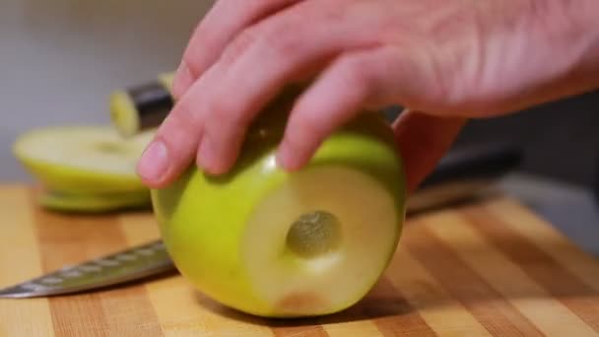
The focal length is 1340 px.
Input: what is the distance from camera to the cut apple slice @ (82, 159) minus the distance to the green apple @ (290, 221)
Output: 147 mm
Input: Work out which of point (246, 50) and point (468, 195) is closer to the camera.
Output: Point (246, 50)
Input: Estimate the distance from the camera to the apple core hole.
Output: 434 mm
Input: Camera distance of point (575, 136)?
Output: 711 mm
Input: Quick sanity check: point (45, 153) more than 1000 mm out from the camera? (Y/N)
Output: N
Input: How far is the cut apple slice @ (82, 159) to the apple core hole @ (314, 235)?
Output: 162 mm
